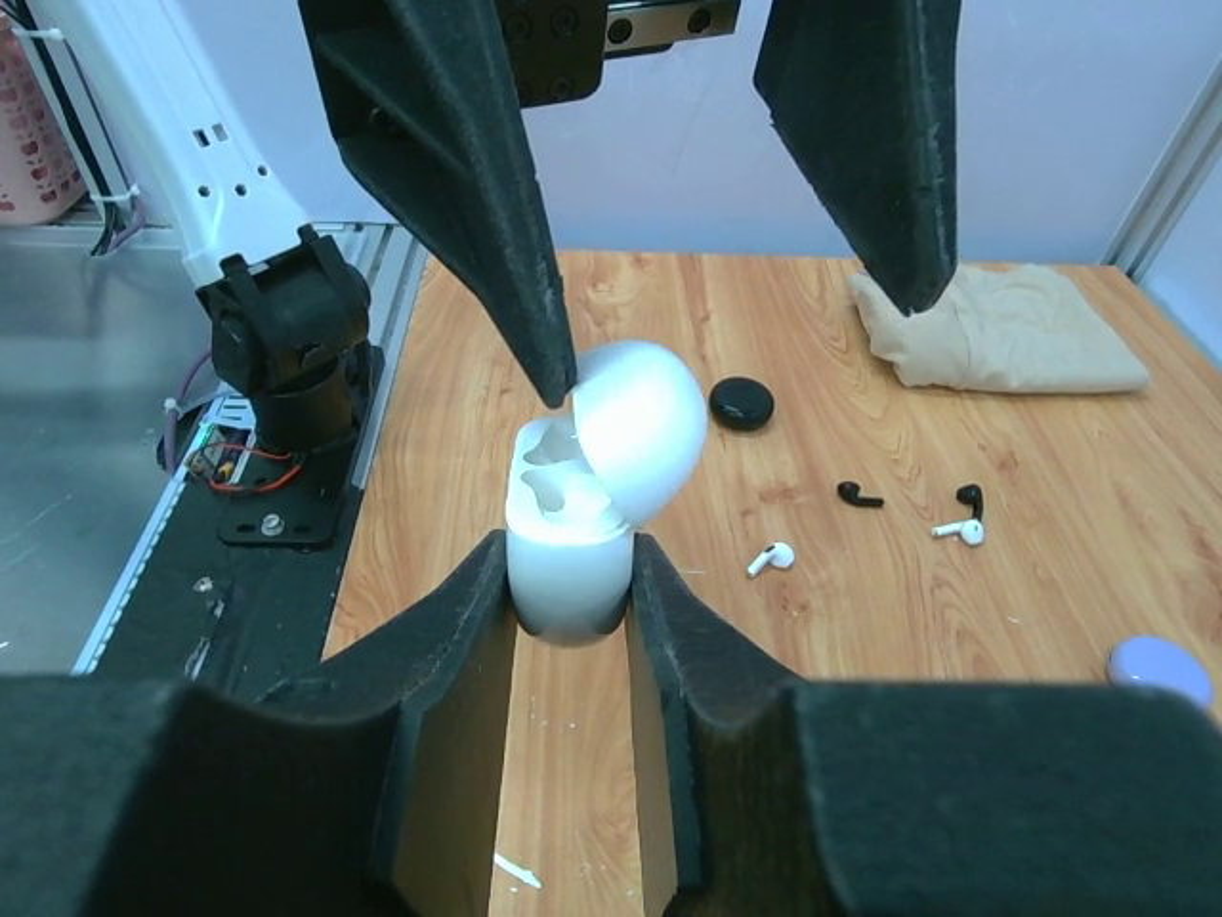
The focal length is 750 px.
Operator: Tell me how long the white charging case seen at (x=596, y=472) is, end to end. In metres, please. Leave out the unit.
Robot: 0.050
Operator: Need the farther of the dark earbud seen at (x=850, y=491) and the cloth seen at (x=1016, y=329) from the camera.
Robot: cloth
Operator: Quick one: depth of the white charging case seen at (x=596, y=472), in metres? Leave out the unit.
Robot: 0.114
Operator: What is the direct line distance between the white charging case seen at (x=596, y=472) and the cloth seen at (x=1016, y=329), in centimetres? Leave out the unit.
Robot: 63.5
